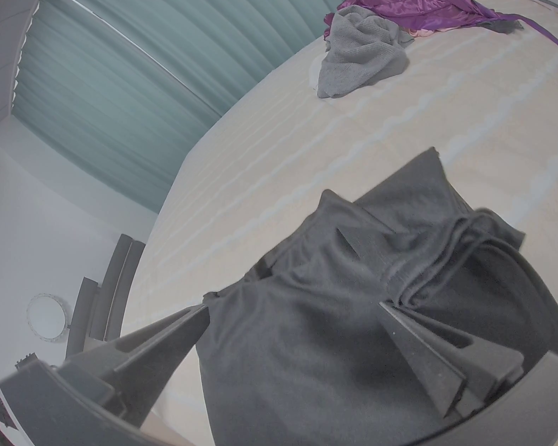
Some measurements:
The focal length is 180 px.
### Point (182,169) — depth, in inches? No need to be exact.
Roughly 43 inches from the viewpoint.

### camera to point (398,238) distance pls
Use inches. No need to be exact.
It's roughly 4 inches from the lens.

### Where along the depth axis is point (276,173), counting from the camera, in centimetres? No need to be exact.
It's roughly 28 centimetres from the lens.

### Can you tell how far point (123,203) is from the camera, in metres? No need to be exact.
Roughly 1.89 metres from the viewpoint.

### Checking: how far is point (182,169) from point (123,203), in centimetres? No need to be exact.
I get 155 centimetres.

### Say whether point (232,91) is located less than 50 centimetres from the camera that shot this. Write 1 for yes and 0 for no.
0

